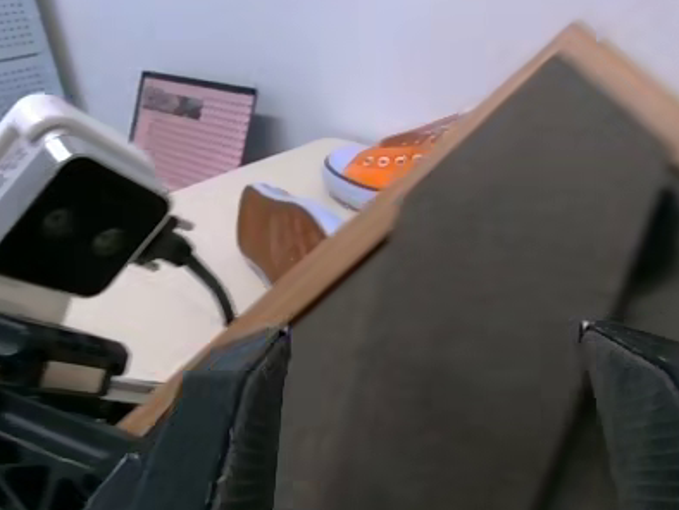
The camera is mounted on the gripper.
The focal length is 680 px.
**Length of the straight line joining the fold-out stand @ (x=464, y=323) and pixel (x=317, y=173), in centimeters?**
67.2

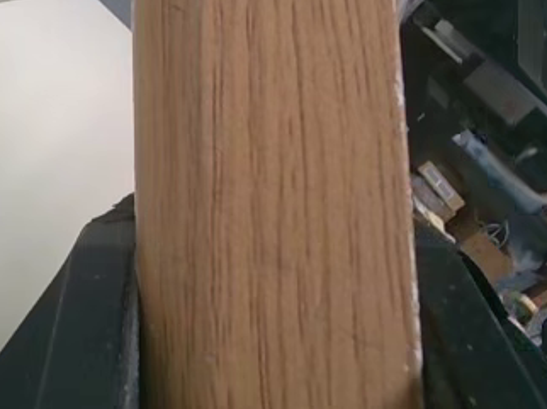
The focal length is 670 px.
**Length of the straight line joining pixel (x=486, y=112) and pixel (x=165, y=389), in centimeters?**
12.2

